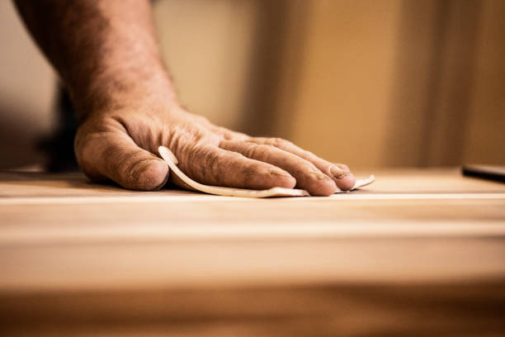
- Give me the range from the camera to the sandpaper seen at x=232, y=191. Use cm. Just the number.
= 39.3
